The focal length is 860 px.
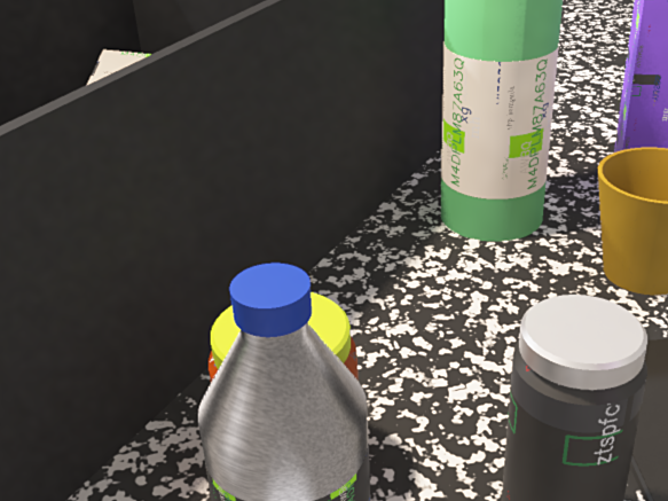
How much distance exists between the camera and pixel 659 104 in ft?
2.333

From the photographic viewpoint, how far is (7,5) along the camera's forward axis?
0.852m

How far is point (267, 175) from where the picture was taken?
60.6 cm

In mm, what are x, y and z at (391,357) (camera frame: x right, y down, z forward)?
(40, 74, 597)

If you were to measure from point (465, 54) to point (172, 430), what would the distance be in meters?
0.345

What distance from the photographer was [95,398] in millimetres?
501

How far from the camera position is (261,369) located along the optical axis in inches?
12.72

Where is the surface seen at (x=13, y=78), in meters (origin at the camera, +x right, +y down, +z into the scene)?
(-0.325, -0.174, 0.879)

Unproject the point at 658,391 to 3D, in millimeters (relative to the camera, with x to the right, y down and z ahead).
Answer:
(204, 89, 542)

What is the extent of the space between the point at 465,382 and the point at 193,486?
18.9cm

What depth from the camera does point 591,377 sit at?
14.85 inches

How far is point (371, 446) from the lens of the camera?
0.525 m

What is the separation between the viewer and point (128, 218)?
0.490 meters

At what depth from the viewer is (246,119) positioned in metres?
0.568

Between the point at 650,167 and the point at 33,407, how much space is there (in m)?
0.477
